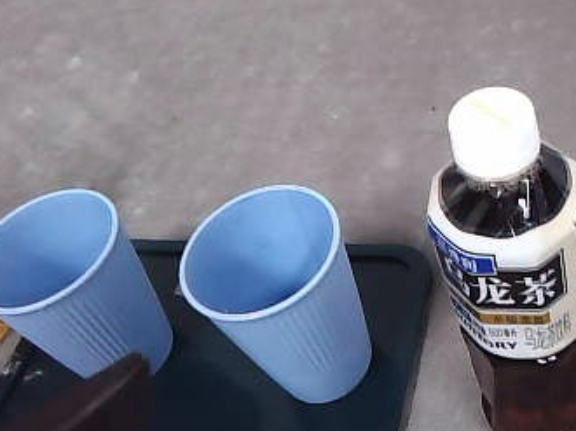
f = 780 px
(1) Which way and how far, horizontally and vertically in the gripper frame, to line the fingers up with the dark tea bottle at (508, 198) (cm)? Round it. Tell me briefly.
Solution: Move 4 cm right and 3 cm down.
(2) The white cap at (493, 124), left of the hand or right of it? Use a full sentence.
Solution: Aligning the TCP with the white cap at (493, 124) requires a shift to the right.
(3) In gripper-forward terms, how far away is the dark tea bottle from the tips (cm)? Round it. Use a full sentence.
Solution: In the pointing direction, the distance still to close between the jaws and the dark tea bottle is 15 cm.
